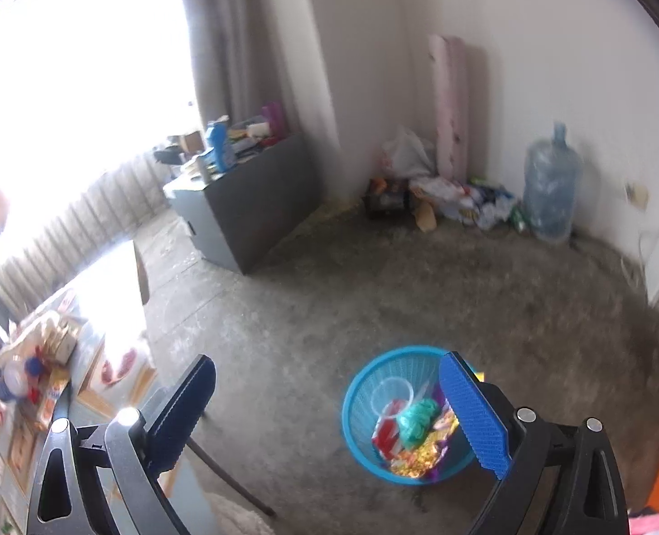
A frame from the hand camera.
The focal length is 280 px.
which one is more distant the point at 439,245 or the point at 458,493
point at 439,245
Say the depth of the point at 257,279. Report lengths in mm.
1045
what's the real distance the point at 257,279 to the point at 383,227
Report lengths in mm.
554
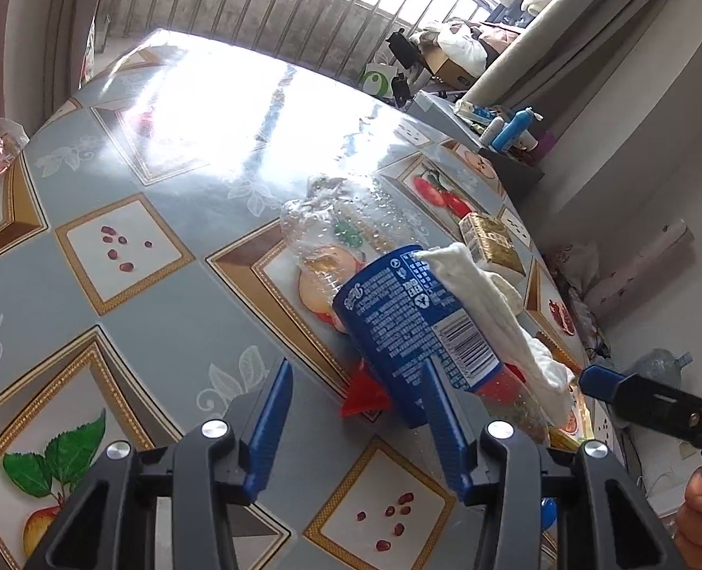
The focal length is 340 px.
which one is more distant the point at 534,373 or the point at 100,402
point at 534,373
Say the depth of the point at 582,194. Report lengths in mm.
1145
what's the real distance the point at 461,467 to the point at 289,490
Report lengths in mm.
99
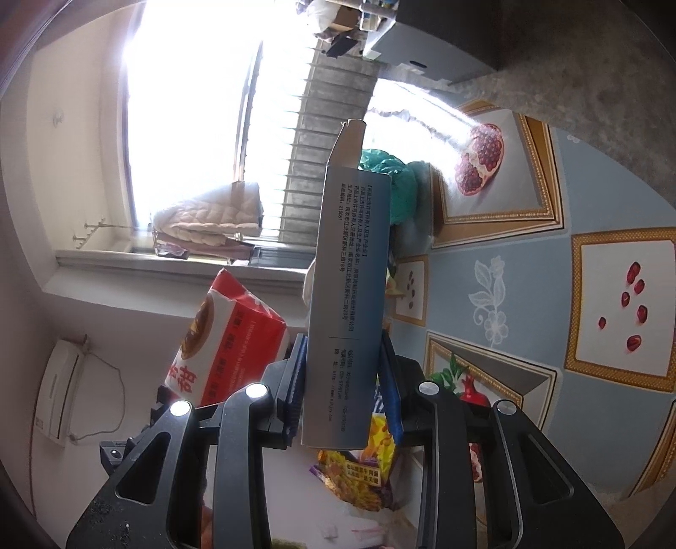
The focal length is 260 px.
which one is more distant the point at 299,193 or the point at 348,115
point at 299,193
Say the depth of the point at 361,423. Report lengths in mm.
98
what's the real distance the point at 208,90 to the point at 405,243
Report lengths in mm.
2274
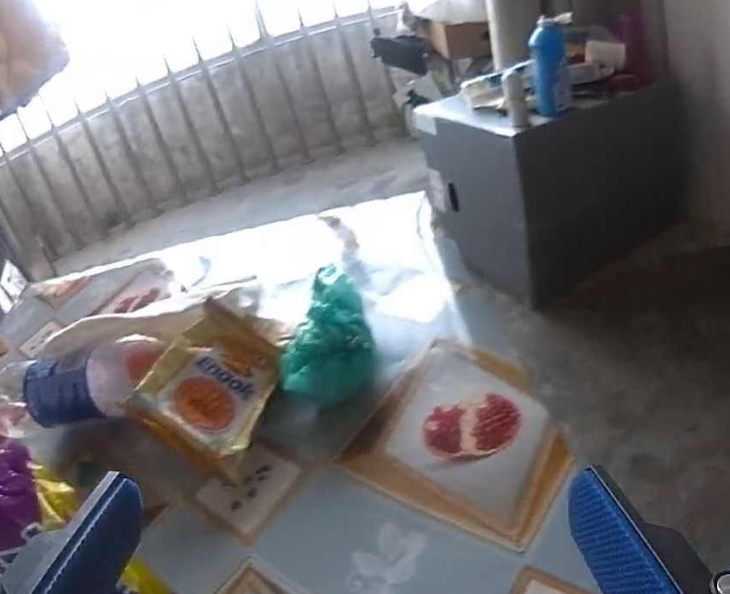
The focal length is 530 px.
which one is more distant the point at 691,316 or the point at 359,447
point at 691,316
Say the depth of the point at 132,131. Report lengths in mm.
2126
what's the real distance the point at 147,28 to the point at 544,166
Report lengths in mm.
1803
